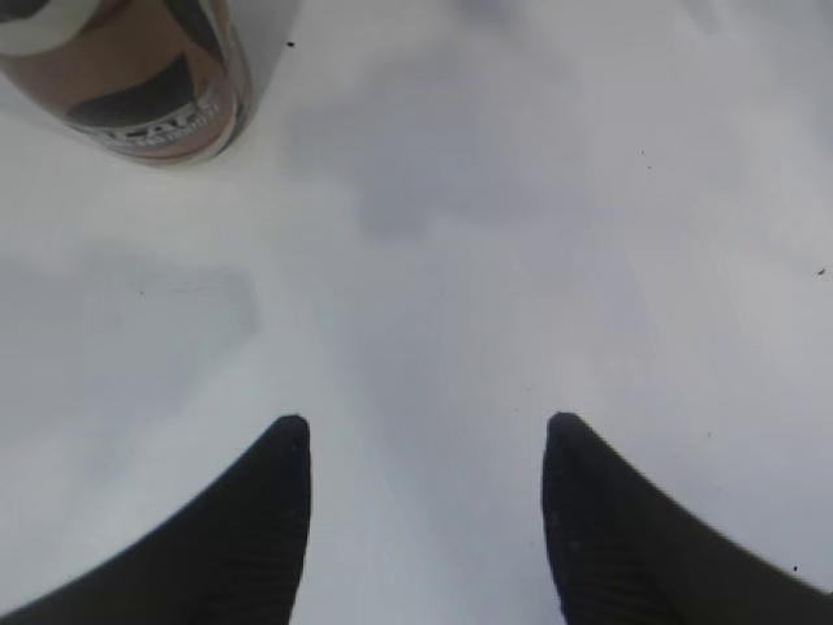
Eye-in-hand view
camera-to-bottle at x=146, y=77 distance: 15 cm
the bottle at x=146, y=77 L/R of the jaws: Left
Vertical TCP aim correction toward the bottle at x=146, y=77 (wrist cam): Up
